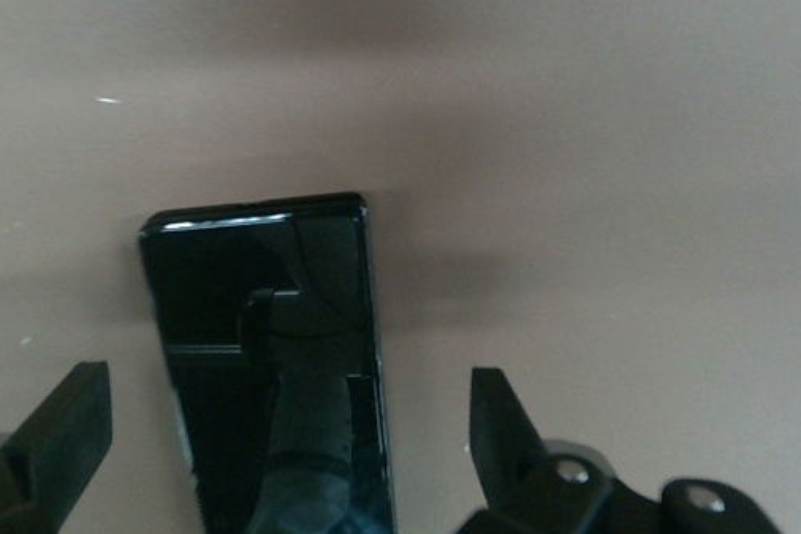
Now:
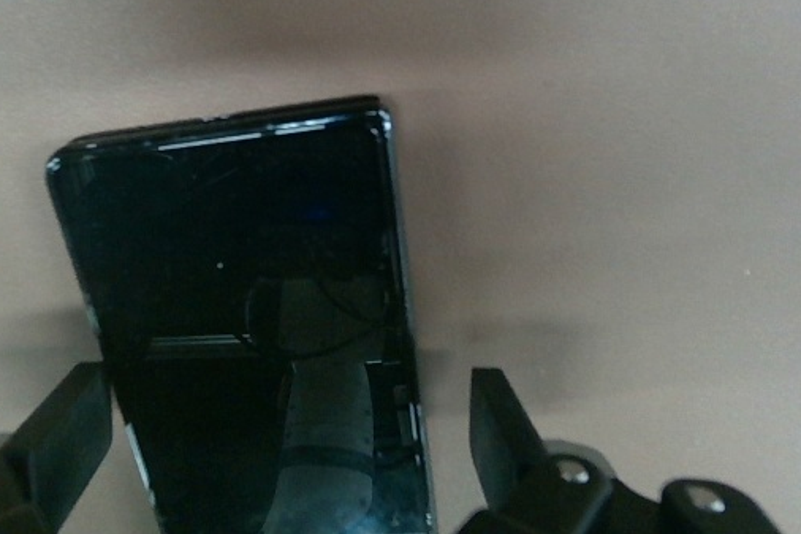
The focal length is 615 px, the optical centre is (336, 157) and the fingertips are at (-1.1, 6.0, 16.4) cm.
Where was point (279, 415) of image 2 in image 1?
[266, 423]
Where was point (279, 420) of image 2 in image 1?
[266, 427]
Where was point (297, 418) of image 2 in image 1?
[281, 425]
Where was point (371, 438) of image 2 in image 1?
[349, 445]
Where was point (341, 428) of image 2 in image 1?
[321, 435]
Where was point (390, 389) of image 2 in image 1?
[368, 400]
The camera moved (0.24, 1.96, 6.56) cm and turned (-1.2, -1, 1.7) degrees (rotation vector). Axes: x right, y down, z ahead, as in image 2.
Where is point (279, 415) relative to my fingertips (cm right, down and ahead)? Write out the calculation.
In image 1: (266, 423)
Lens distortion: small
Corrected for the turn = (266, 423) rotated by (1.2, 1, -1.7) degrees = (285, 409)
Disparity in x = 285 - 279 = 6 px, too small to triangulate
Depth by eye ~ 14.6 cm
Right of the camera = (x - centre x) * depth / focal length = (279 - 336) * 14.6 / 615 = -1.4 cm
Down from the camera = (y - centre y) * depth / focal length = (415 - 157) * 14.6 / 615 = 6.1 cm
Offset = (right, down, depth) - fingertips = (-1.4, 6.1, 14.6) - (-1.1, 6.0, 16.4) = (-0.3, 0.1, -1.8) cm
Is that point where the fingertips would close? yes
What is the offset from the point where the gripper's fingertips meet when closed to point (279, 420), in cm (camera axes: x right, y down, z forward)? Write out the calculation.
In image 1: (266, 427)
Lens distortion: small
Corrected for the turn = (266, 427) rotated by (1.2, 1, -1.7) degrees = (285, 413)
Disparity in y = 413 - 420 = -7 px, too small to triangulate
Depth by eye ~ 14.6 cm
Right of the camera = (x - centre x) * depth / focal length = (279 - 336) * 14.6 / 615 = -1.4 cm
Down from the camera = (y - centre y) * depth / focal length = (420 - 157) * 14.6 / 615 = 6.2 cm
Offset = (right, down, depth) - fingertips = (-1.4, 6.2, 14.6) - (-1.1, 6.0, 16.4) = (-0.3, 0.2, -1.8) cm
Is that point where the fingertips would close? yes
